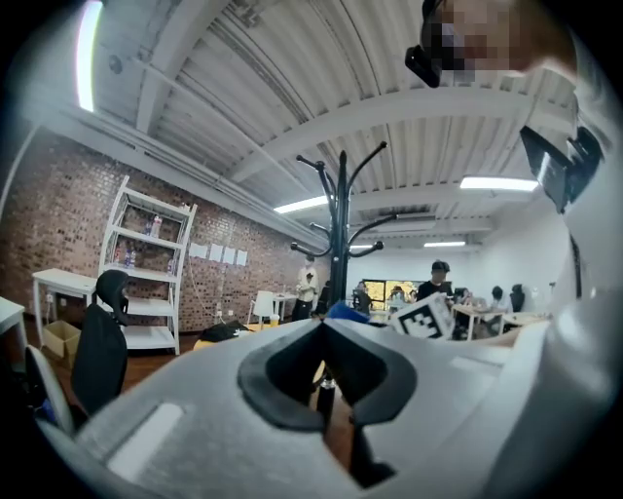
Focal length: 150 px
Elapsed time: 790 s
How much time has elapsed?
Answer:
790 seconds
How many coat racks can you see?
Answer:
There is one coat rack.
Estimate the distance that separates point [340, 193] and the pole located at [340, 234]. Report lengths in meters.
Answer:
0.13 metres
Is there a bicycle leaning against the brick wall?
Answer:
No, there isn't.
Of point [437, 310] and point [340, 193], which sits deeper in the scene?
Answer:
Point [340, 193]
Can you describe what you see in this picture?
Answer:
A fisheye view over a gripper shows a large workroom with a black coat rack, a white shelving unit by a brick wall, desks, chairs and several people.
